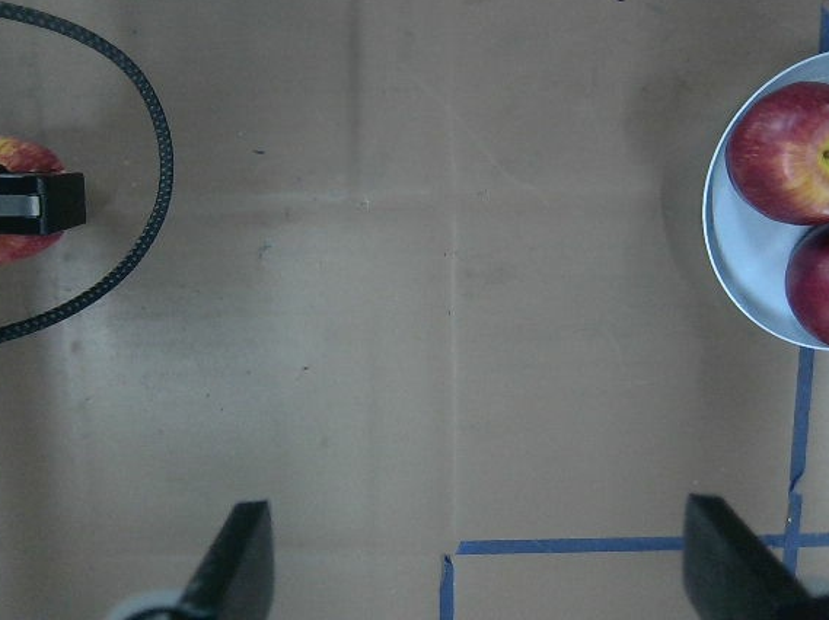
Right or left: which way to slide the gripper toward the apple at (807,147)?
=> Going by the photo, right.
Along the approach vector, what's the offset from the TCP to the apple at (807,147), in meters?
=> Close to 0.206 meters.
